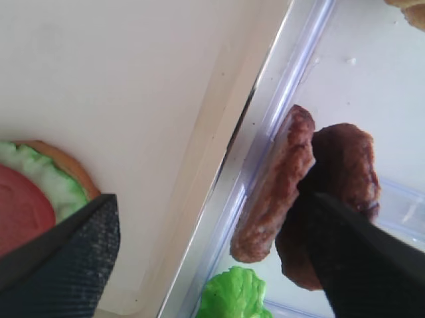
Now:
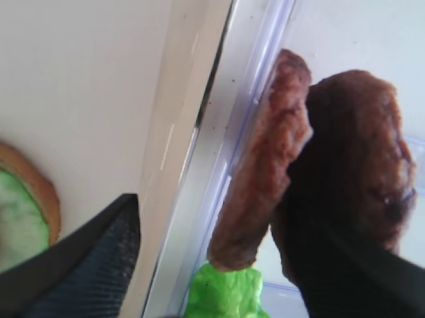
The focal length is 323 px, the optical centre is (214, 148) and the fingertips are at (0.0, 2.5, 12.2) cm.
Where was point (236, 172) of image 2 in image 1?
[260, 185]
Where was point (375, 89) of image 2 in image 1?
[358, 137]
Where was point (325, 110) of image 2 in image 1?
[324, 148]
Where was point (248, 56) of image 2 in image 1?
[266, 106]
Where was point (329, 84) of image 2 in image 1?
[326, 131]
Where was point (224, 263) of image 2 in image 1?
[247, 251]
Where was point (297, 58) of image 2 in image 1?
[305, 112]
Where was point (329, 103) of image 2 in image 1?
[326, 143]
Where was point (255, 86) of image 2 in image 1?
[272, 129]
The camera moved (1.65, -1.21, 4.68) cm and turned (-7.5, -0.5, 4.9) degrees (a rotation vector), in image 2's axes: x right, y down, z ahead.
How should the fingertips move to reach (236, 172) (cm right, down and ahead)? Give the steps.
In image 1: (260, 185)
Lens distortion: small
Without the rotation = (260, 185) rotated by (7.5, 0.5, -4.9) degrees = (264, 138)
Parallax in y = 138 − 172 = -34 px
Pixels from centre = 138 − 148 = -10 px
Depth = (focal length × move down − pixels from centre × move ahead) / parallax = (323 × (-1.21) − (-10) × 4.68) / (-34) = (-390.83 − (-46.8)) / (-34) = -344.03 / (-34) = 10.1 cm
Right of the camera = (x − centre x) × depth / focal length = (236 − 214) × 10.1 / 323 = 0.7 cm
Down from the camera = (y − centre y) × depth / focal length = (172 − 148) × 10.1 / 323 = 0.8 cm
From the fingertips = (right, down, depth) − fingertips = (0.7, 0.8, 10.1) − (0.0, 2.5, 12.2) = (0.7, -1.7, -2.1) cm
Between the fingers? no
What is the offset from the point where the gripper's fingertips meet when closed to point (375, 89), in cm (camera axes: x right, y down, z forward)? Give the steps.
In image 1: (358, 137)
Lens distortion: small, but the shift is too small to rely on once the turn is undone
Estimated depth ≈ 11.0 cm
Right of the camera = (x − centre x) × depth / focal length = (375 − 214) × 11.0 / 323 = 5.5 cm
Down from the camera = (y − centre y) × depth / focal length = (89 − 148) × 11.0 / 323 = -2.0 cm
From the fingertips = (right, down, depth) − fingertips = (5.5, -2.0, 11.0) − (0.0, 2.5, 12.2) = (5.5, -4.5, -1.2) cm
Between the fingers? no
